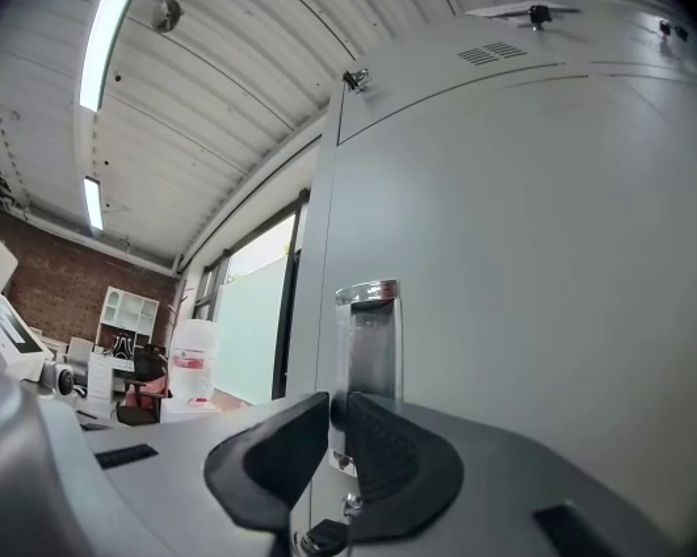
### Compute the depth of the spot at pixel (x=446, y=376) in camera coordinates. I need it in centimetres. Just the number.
7

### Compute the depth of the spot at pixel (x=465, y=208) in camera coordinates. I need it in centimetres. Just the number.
10

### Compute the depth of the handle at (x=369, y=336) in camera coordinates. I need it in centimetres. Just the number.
11

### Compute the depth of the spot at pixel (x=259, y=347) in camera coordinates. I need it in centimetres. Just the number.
145

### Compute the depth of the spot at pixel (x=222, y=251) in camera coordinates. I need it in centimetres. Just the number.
264

